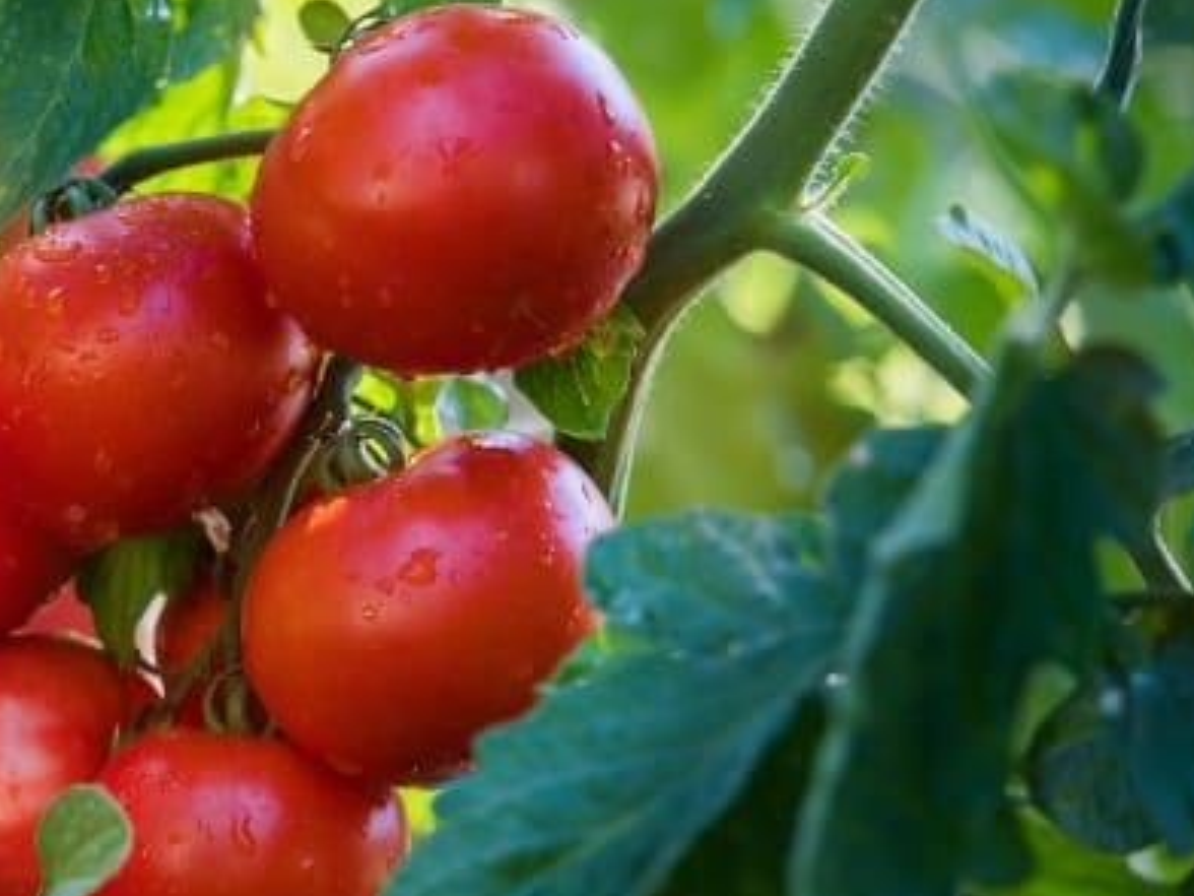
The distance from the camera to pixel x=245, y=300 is 0.696 m.
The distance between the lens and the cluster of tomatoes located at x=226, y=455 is 0.697 m.
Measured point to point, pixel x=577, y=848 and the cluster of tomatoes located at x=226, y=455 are 0.131 m apart.
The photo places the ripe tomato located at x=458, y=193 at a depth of 0.653 m.
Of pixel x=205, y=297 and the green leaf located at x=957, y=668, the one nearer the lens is the green leaf located at x=957, y=668.
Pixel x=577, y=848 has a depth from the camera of 0.587 m.
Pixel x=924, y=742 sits 0.550 m from the camera.
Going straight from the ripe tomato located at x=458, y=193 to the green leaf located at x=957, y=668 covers 0.133 m.
